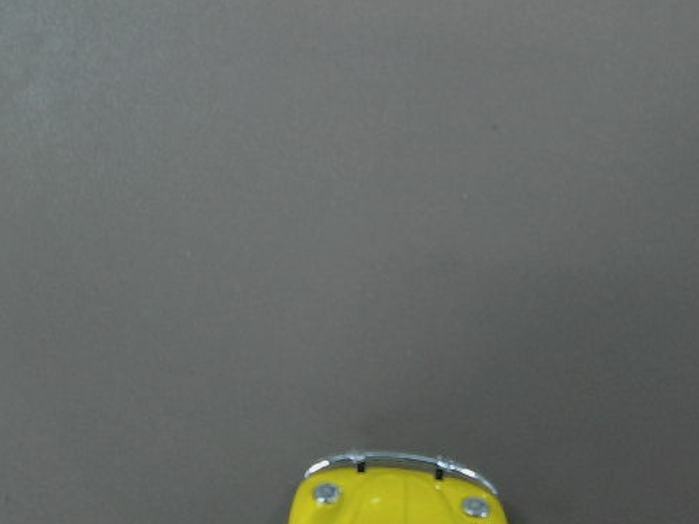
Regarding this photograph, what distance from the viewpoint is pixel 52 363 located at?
0.572ft

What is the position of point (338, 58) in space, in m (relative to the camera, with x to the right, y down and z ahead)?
(-0.003, -0.058, 0.190)

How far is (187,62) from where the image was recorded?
7.47 inches

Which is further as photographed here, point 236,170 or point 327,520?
point 236,170

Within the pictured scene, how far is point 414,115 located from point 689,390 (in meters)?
0.102

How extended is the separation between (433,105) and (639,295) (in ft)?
0.247

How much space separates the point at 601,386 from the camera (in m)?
0.173

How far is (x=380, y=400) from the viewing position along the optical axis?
17.2 cm

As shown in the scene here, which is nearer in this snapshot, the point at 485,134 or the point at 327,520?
the point at 327,520

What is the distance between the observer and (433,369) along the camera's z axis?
0.569 ft

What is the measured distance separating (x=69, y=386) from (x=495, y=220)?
121 millimetres

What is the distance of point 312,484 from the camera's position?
5.81 inches

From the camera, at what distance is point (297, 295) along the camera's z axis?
6.98 inches

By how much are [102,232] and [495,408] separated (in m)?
0.114

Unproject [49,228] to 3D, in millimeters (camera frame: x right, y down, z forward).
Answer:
(-82, -9, 181)

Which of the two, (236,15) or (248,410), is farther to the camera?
(236,15)

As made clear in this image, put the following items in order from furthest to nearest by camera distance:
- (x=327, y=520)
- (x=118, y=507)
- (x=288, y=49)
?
1. (x=288, y=49)
2. (x=118, y=507)
3. (x=327, y=520)

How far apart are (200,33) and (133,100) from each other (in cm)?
2.7

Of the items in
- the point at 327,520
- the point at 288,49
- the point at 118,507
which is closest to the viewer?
the point at 327,520

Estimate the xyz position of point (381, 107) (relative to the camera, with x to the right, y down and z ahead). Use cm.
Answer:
(0.9, -4.3, 18.7)

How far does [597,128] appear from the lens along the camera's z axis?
0.609 ft

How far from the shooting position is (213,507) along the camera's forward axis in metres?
0.167
